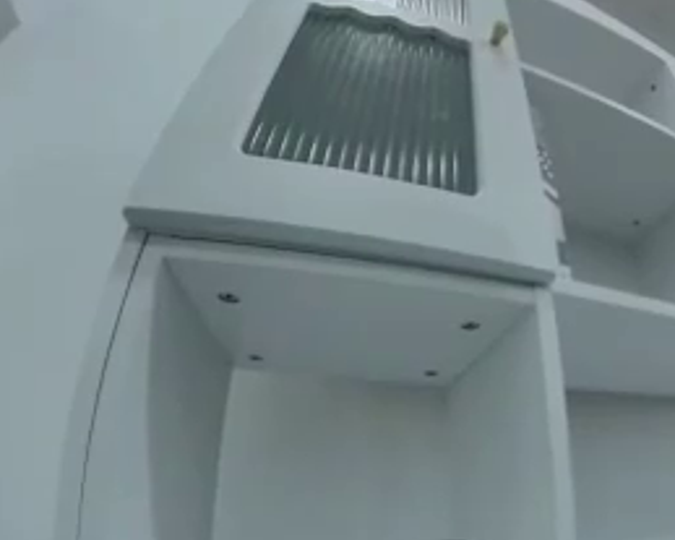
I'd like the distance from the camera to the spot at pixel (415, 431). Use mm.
I'd estimate 457mm.
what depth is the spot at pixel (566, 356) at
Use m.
Close to 0.375m.
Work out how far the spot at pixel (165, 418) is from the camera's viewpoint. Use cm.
27.9cm.
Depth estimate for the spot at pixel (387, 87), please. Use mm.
I'd say 371mm.
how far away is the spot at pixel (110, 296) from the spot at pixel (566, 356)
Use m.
Roughly 0.422m.
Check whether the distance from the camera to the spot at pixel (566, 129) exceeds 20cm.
Yes.
